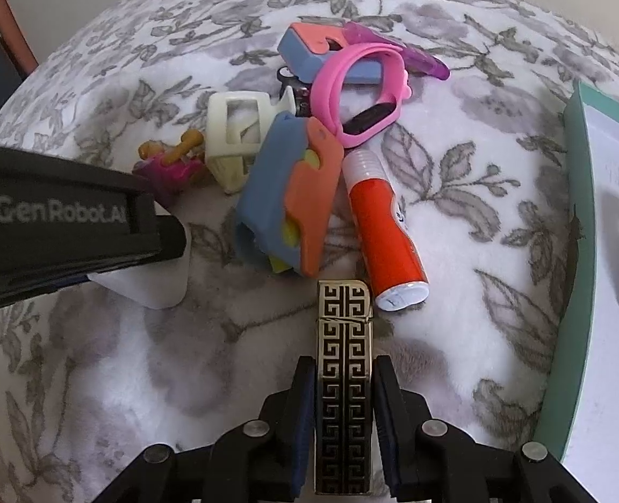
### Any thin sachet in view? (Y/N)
N

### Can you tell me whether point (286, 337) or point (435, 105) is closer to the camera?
Point (286, 337) is closer to the camera.

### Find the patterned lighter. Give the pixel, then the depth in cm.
(343, 384), 10.9 cm

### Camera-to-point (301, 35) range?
14.6 cm or so.

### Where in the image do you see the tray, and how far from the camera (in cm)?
(573, 277), 11.3 cm

